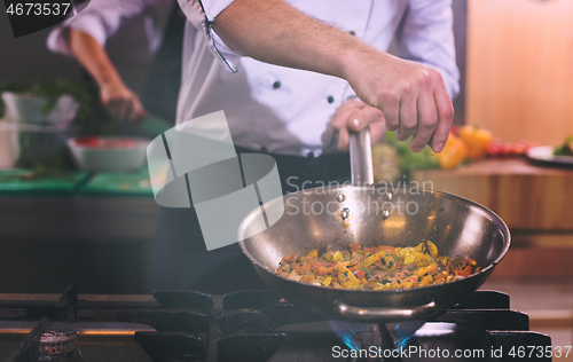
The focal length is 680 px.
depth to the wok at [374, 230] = 31.3 in.
